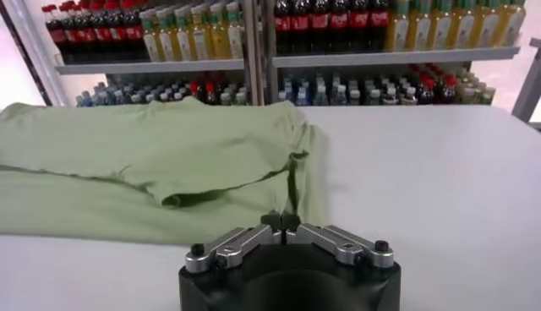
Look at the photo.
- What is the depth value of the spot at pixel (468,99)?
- approximately 109.5 cm
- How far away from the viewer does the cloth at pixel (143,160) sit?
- approximately 34.4 cm
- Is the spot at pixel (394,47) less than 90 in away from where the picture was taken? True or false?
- true
